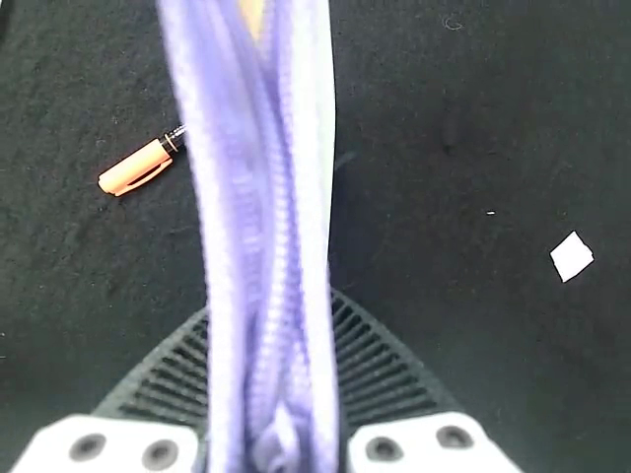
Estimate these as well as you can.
Looking through the camera, the spot at pixel (349,44) is about 25 cm away.
The estimated depth of the spot at pixel (497,327) from the camera is 26 cm.
From the viewpoint of this photo, the spot at pixel (620,383) is 27 cm away.
Relative to the camera, the spot at pixel (353,167) sits at a depth of 25 cm.
By my estimate, the spot at pixel (367,395) is 9 cm from the camera.
